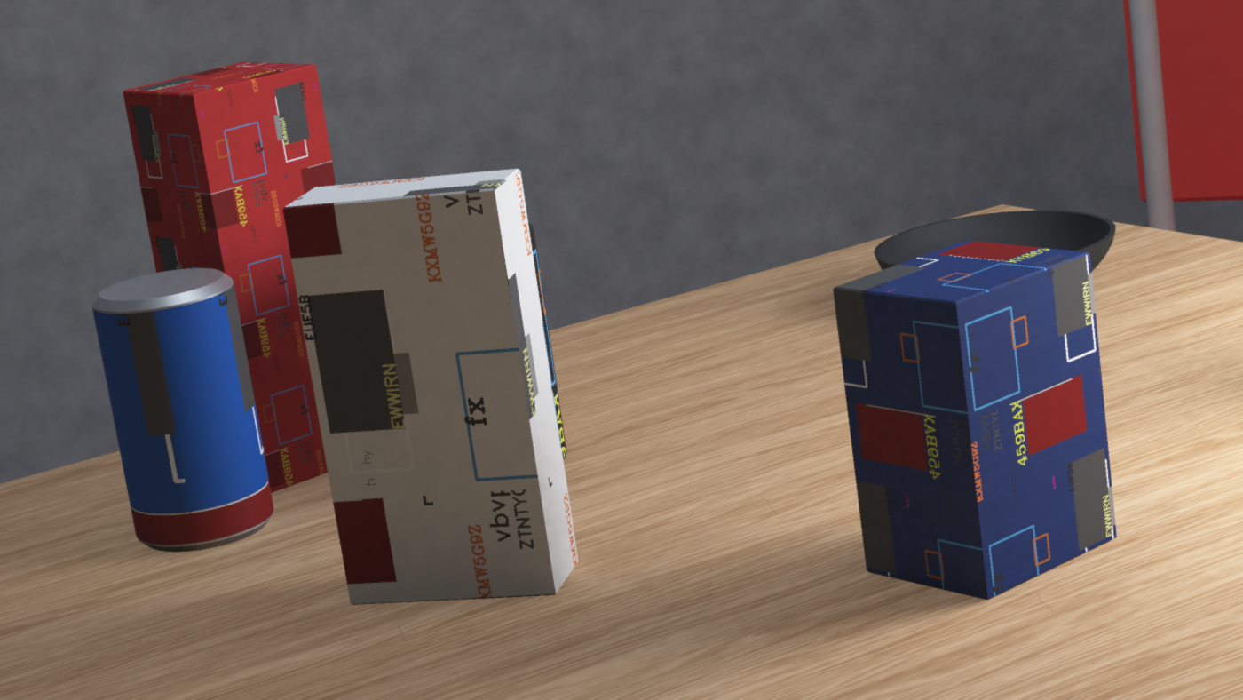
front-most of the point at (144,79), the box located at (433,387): the box located at (433,387)
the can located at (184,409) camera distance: 1.22 m
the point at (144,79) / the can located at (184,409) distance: 3.07 m
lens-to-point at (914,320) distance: 1.02 m
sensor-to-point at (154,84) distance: 1.31 m
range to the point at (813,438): 1.28 m
